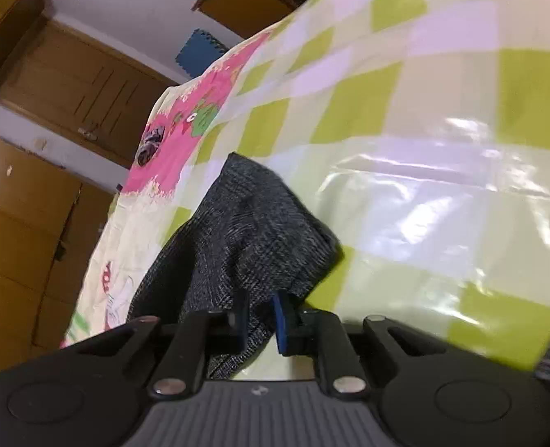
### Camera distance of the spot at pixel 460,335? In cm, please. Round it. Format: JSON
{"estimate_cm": 9}

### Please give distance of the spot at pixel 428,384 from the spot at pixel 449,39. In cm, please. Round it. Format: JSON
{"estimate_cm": 19}

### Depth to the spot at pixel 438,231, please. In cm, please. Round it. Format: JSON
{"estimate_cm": 12}

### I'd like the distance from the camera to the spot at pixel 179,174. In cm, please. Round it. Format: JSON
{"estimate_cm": 45}

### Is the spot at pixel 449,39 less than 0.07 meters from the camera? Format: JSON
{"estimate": false}

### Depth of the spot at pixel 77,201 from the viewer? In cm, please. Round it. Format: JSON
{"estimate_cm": 165}

